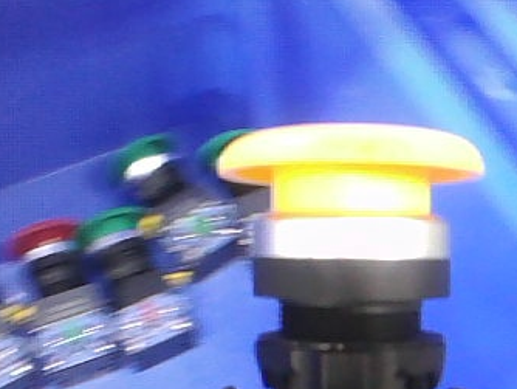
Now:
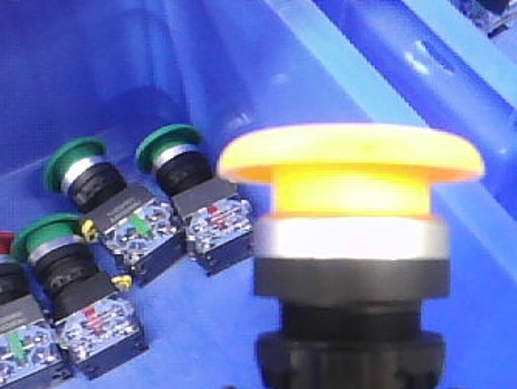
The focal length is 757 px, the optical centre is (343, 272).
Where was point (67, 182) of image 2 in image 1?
[129, 178]
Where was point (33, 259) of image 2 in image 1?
[93, 250]
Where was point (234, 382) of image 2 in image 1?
hidden
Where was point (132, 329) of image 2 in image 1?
[186, 324]
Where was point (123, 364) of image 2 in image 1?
[173, 358]
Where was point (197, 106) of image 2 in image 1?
[269, 112]
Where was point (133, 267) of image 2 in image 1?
[188, 265]
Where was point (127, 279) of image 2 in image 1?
[182, 276]
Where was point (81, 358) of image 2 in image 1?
[134, 350]
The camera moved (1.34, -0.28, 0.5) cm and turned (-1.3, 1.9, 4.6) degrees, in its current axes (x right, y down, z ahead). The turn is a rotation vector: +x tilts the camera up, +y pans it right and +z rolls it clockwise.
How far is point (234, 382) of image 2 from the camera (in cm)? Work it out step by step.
Match in image 1: hidden, so can't triangulate
Estimated depth ≈ 38.3 cm
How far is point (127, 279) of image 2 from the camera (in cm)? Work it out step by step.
Match in image 1: (182, 276)
Lens distortion: small
Without the rotation = (182, 276) rotated by (1.3, -1.9, -4.6) degrees = (156, 273)
Disparity in x = 156 − 127 = 29 px
Pixels from centre = 156 − 343 = -187 px
Depth = (focal length × move right − pixels from centre × move ahead) / disparity = (757 × 1.34 − (-187) × 0.5) / 29 = (1014.38 − (-93.5)) / 29 = 1107.88 / 29 = 38.2 cm
